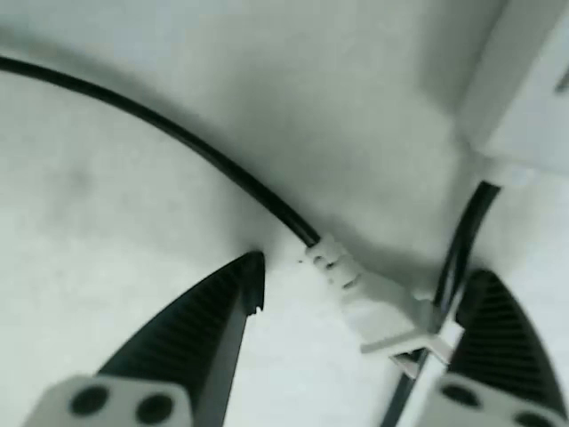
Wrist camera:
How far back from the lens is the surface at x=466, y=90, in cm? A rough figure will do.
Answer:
~10 cm.
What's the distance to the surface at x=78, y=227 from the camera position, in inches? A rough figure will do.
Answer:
~5 in.
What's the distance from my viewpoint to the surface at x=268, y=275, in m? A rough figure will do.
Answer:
~0.13 m.
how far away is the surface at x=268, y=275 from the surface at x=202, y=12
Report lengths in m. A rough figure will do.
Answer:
~0.07 m.
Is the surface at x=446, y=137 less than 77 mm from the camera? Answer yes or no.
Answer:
No.
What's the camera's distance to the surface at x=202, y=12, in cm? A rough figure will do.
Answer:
~9 cm.
